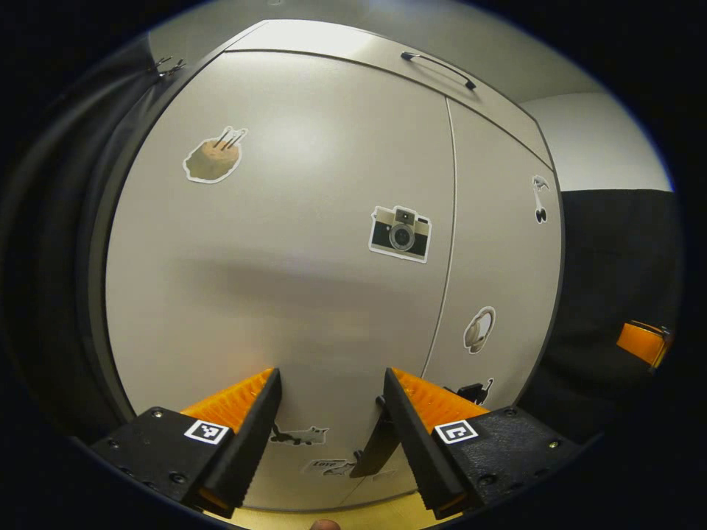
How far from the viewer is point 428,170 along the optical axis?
0.550ft

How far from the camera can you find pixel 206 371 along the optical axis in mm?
117

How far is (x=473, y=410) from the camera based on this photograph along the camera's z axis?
0.082 m

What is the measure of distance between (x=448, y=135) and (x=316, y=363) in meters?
0.245

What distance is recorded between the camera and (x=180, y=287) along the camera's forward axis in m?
0.113

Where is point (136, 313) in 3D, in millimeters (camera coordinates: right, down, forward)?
(-140, 35, 101)

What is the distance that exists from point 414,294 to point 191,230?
0.512ft

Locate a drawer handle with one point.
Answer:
(409, 56)

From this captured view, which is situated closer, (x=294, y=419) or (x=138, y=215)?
(x=138, y=215)

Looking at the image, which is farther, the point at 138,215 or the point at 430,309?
the point at 430,309

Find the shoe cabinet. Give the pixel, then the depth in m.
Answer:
(304, 294), 0.138 m

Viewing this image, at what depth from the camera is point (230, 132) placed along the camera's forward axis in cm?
11.9

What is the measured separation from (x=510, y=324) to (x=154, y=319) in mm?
317

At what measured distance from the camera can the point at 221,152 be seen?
11.8 cm

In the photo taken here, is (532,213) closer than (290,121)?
No

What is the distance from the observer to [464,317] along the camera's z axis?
18.2cm

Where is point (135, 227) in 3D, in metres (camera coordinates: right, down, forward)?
(-0.138, -0.029, 0.100)

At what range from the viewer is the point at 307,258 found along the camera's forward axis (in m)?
0.138

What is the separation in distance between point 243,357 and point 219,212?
103 millimetres
